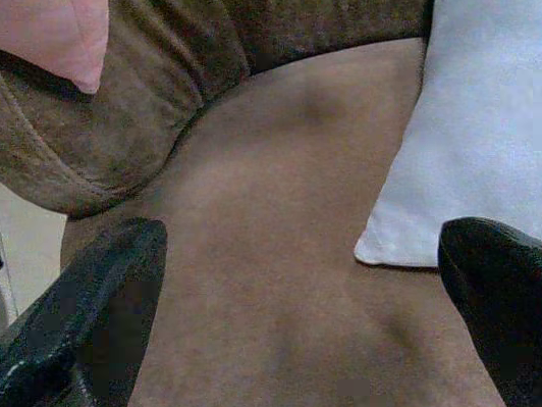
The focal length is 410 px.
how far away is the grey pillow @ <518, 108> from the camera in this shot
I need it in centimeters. ~25.2 centimetres
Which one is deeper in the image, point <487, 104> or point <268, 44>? point <268, 44>
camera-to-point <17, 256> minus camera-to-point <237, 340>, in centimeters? ~62.5 centimetres
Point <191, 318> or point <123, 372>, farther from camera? point <191, 318>
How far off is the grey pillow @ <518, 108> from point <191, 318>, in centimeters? ~29.1 centimetres
